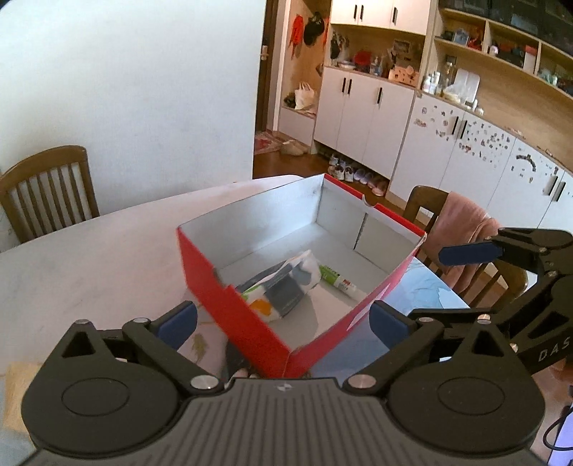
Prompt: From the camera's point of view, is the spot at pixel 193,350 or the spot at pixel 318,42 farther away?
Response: the spot at pixel 318,42

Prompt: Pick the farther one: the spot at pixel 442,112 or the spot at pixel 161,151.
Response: the spot at pixel 442,112

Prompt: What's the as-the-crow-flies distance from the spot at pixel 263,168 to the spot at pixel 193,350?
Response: 87.3 in

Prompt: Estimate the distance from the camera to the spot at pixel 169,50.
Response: 32.0 in

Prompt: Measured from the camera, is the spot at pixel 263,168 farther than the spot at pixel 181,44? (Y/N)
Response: Y

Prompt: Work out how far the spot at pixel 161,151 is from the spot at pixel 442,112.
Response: 69.7 in

